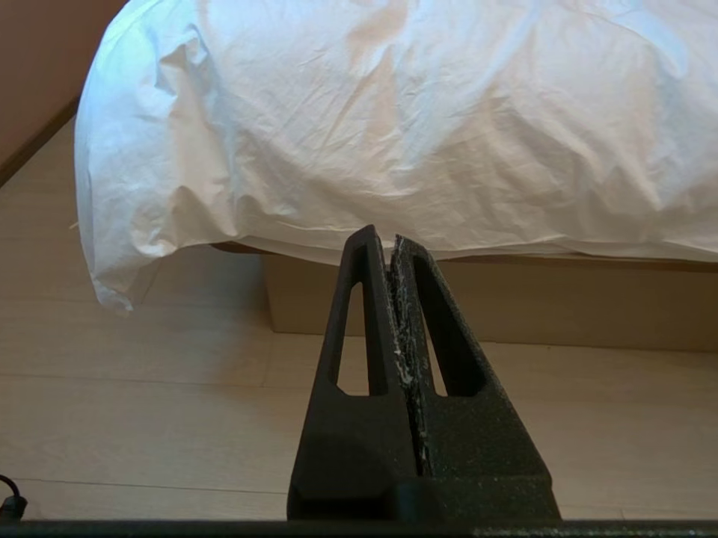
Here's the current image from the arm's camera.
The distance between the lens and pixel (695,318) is 36 in.
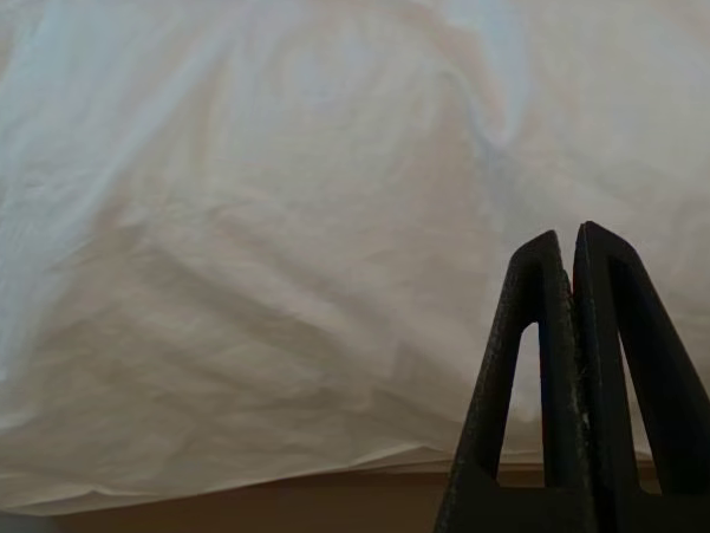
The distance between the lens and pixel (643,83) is 15 in.
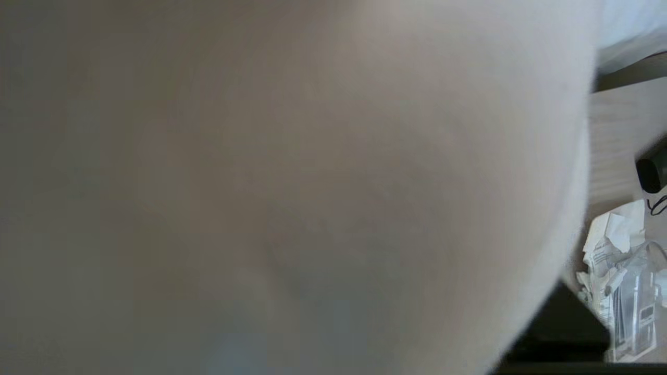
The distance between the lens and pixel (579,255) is 15 in.
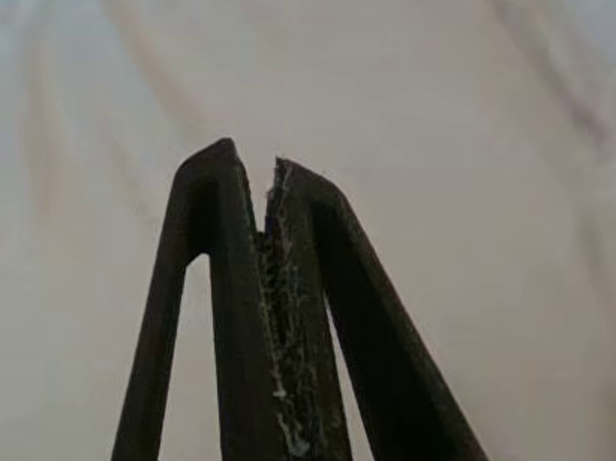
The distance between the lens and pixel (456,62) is 24 in.
